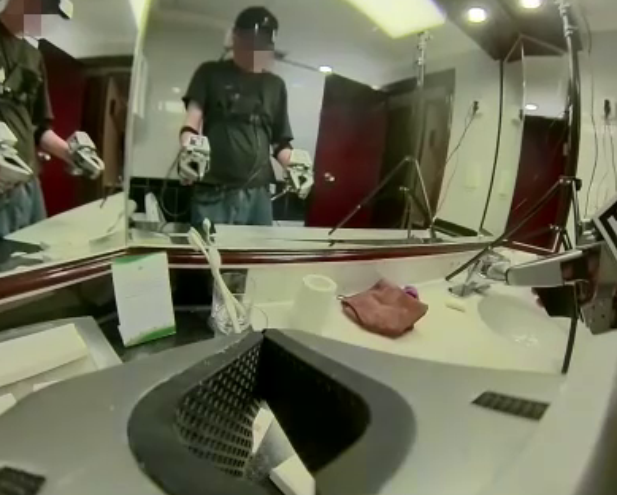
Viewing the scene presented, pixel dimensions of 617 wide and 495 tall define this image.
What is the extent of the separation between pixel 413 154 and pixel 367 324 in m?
0.833

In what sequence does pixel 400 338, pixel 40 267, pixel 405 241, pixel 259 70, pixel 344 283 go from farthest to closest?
pixel 259 70, pixel 405 241, pixel 344 283, pixel 400 338, pixel 40 267

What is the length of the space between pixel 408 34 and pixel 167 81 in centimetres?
155.0

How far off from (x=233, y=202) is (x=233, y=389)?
1026 mm

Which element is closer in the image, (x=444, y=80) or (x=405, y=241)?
(x=405, y=241)

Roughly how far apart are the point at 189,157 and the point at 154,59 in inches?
49.82

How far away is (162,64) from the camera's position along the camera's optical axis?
117.2cm

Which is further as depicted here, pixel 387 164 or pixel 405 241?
pixel 387 164

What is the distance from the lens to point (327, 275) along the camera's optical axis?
0.577m

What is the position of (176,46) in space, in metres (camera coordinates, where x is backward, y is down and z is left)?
(-1.168, -1.434, 0.890)

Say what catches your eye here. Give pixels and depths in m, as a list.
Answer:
- white toothbrush (216, 272): 0.355 m

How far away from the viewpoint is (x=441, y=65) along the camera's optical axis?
4.748ft

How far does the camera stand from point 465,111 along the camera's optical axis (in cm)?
138.3

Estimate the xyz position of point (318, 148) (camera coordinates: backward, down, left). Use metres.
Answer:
(-1.822, -0.788, -0.095)

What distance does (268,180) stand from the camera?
106.4cm

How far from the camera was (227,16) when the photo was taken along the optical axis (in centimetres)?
117.9

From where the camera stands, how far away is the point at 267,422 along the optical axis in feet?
0.884

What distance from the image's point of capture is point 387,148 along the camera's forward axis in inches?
84.08
